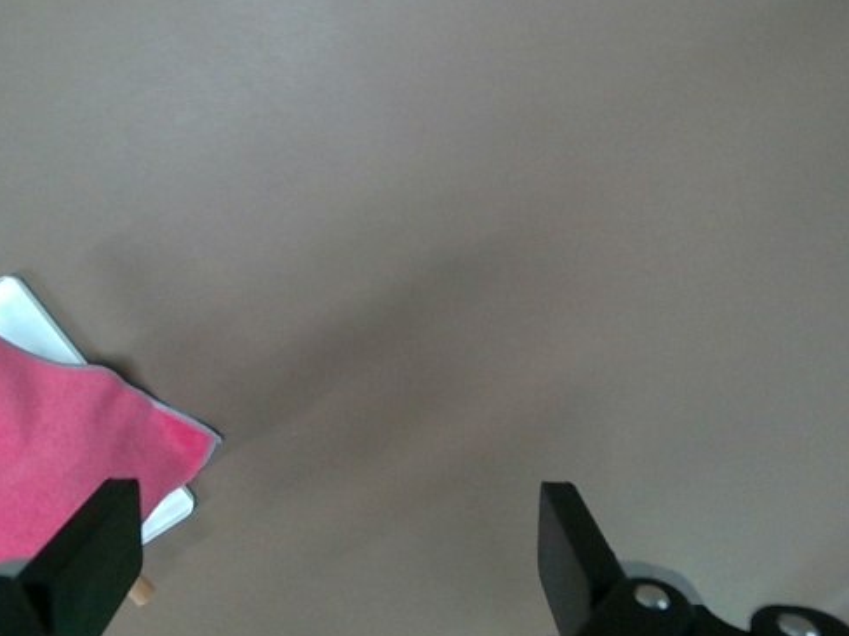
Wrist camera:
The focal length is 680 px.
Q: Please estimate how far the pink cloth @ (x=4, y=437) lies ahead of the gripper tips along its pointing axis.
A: Roughly 0.253 metres.
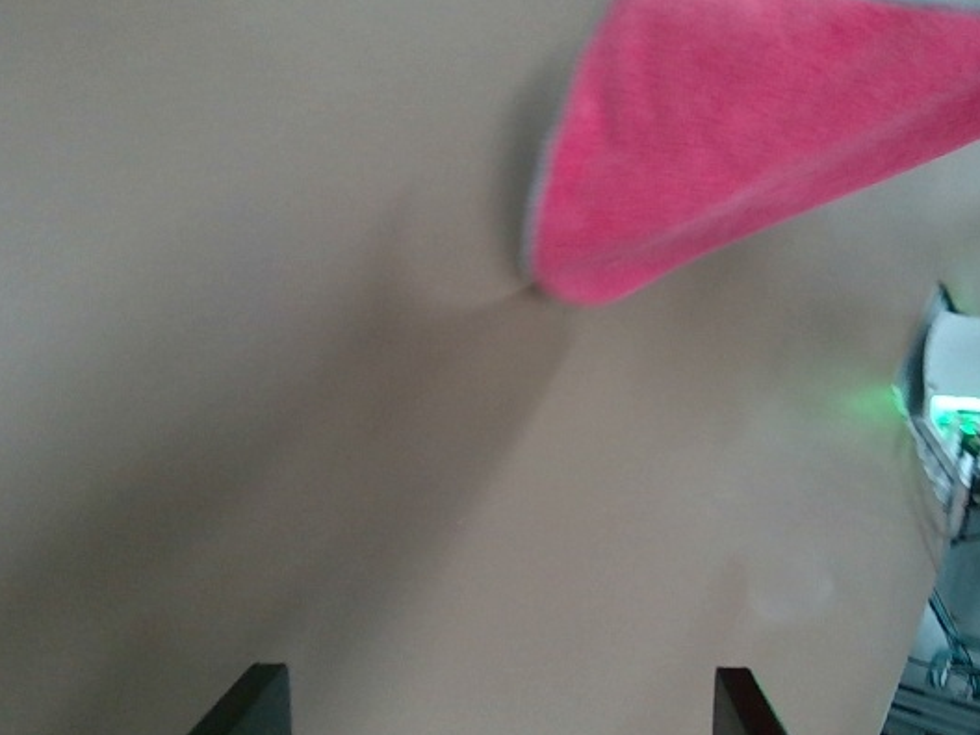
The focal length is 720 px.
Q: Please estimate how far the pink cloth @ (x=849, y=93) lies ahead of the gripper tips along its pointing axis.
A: Roughly 0.221 metres.
